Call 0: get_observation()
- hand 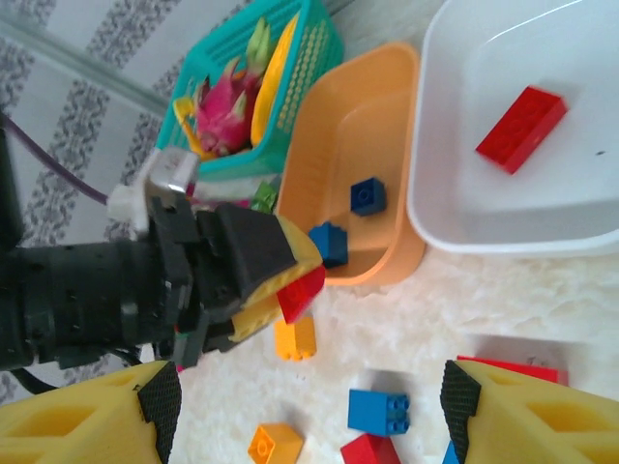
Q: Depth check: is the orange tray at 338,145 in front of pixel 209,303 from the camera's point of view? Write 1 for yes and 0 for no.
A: 0
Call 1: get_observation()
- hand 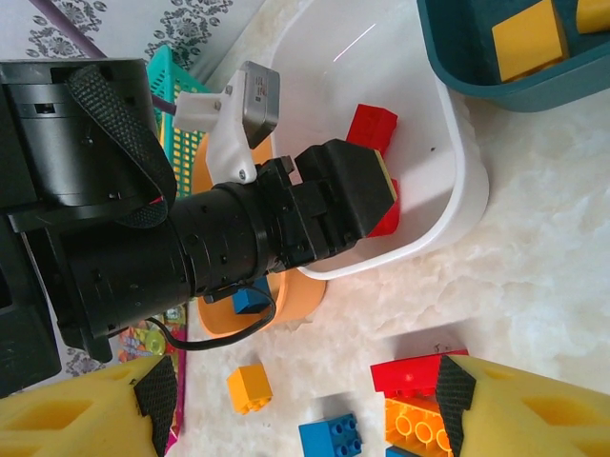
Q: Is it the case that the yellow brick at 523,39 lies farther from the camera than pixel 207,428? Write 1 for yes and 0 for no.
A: 0
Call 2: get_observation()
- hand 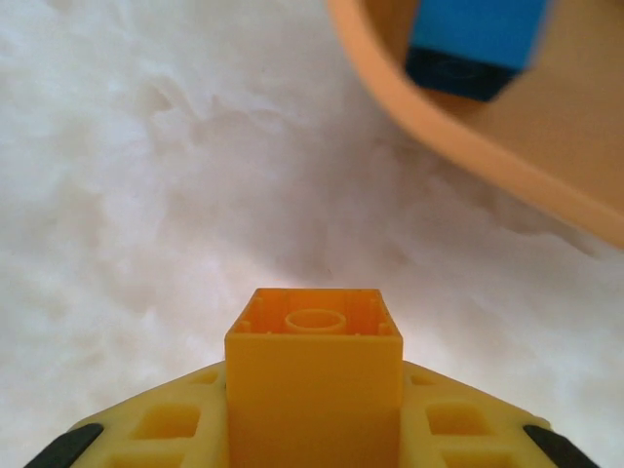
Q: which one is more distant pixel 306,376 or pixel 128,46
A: pixel 128,46
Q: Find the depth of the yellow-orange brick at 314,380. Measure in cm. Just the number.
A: 6.5
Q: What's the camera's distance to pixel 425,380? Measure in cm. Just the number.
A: 8.1
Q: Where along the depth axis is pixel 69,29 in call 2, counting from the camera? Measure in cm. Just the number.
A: 14.7
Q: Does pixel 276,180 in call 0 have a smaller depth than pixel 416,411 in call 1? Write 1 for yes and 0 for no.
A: 0
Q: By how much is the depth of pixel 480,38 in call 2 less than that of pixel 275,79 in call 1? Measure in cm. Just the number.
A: 13.4
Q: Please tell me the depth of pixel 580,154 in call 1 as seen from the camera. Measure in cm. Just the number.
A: 22.1
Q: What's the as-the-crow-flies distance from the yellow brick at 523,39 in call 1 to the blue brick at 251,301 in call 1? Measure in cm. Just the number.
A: 32.1
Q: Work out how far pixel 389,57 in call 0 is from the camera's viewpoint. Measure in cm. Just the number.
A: 38.1
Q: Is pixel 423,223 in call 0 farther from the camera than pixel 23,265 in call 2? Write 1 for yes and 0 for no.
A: 1
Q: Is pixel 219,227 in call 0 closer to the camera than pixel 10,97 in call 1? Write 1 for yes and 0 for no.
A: 0
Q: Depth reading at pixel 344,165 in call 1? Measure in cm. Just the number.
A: 21.1
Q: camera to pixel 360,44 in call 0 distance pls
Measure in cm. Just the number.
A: 51.3
